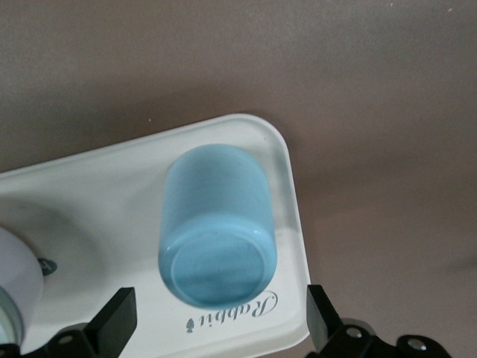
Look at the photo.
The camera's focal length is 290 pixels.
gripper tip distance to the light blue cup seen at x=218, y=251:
46 mm.
